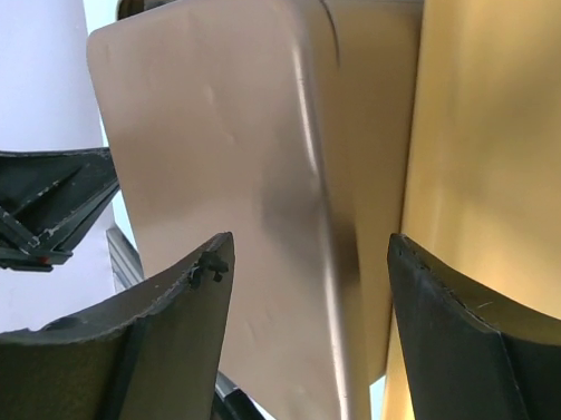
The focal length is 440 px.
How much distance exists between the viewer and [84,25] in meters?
0.552

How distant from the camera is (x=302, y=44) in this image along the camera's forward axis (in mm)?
118

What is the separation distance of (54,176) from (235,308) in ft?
0.531

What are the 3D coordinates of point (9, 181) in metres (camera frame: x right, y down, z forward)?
(-0.164, -0.018, 0.274)

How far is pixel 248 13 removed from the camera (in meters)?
0.129

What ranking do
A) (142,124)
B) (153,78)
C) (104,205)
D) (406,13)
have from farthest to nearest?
(104,205) > (142,124) > (153,78) > (406,13)

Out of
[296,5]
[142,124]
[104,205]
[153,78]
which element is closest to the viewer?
[296,5]

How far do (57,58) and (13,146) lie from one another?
0.125 metres

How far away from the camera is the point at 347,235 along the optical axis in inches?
5.47

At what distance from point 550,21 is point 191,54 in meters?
0.119

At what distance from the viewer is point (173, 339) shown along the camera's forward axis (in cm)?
8.8

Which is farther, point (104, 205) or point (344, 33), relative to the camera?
point (104, 205)

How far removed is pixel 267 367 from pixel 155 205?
10.0cm

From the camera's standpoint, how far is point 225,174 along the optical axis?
6.62 inches

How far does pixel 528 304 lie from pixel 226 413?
1.191ft

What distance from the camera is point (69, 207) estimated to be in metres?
0.281

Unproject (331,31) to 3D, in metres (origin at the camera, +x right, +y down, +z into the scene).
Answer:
(0.015, -0.051, 0.122)

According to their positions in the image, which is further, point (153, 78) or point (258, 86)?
point (153, 78)

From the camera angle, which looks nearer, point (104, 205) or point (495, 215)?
point (495, 215)

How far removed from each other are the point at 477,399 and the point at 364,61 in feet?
0.329

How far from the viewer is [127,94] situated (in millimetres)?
217

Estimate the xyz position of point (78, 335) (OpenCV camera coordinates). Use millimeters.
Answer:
(-29, 18, 66)

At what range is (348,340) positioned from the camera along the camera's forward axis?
0.149m
